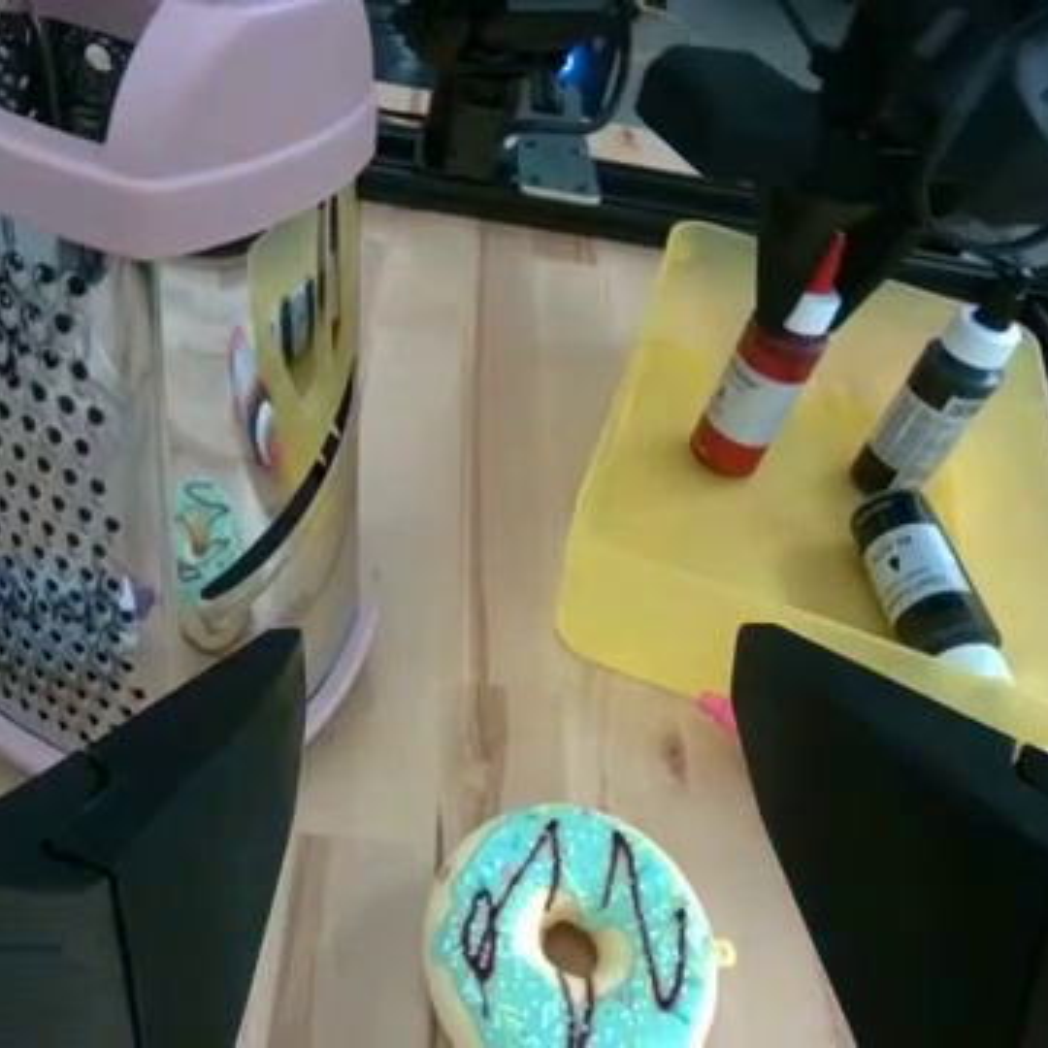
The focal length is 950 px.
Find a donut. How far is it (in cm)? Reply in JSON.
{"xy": [557, 868], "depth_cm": 27.0}
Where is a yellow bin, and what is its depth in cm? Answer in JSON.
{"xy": [711, 542], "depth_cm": 41.8}
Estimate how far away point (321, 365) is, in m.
0.226
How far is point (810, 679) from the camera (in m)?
0.090
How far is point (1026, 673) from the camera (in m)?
0.350
